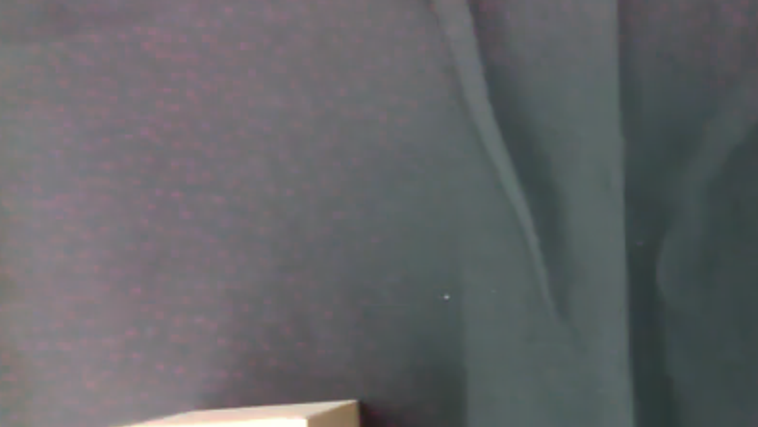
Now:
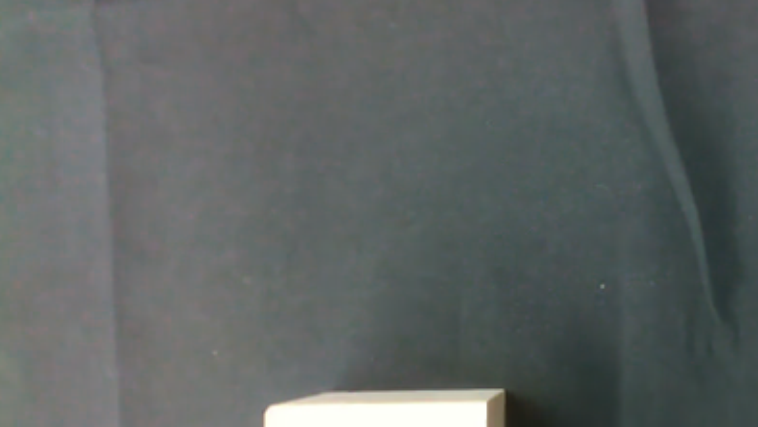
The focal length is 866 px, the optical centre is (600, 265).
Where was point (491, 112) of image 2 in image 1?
[333, 137]
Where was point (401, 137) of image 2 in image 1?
[248, 166]
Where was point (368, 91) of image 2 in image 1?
[215, 123]
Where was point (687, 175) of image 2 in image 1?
[522, 188]
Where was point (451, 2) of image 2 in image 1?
[290, 35]
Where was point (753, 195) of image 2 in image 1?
[584, 203]
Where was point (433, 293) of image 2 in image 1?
[285, 312]
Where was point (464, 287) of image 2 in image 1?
[314, 305]
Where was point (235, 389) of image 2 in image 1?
[103, 412]
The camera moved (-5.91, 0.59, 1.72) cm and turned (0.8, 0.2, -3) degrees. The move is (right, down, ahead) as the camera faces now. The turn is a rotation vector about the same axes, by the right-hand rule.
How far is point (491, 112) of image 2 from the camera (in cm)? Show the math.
Same point in image 1: (333, 137)
Lens distortion: small
Corrected for the turn = (333, 137) rotated by (-0.8, -0.2, 3) degrees = (337, 135)
Shift in x = 337 - 491 = -154 px
Pixels from centre = 337 - 600 = -263 px
Depth = (focal length · move right - pixels from centre · move ahead) / shift = (866 · (-5.91) - (-263) · 1.72) / (-154) = (-5118.06 - (-452.36)) / (-154) = -4665.7 / (-154) = 30.3 cm
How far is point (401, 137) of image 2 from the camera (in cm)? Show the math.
Same point in image 1: (248, 166)
Lens distortion: small
Corrected for the turn = (248, 166) rotated by (-0.8, -0.2, 3) degrees = (250, 160)
Shift in x = 250 - 401 = -151 px
Pixels from centre = 250 - 600 = -350 px
Depth = (focal length · move right - pixels from centre · move ahead) / shift = (866 · (-5.91) - (-350) · 1.72) / (-151) = (-5118.06 - (-602)) / (-151) = -4516.06 / (-151) = 29.9 cm
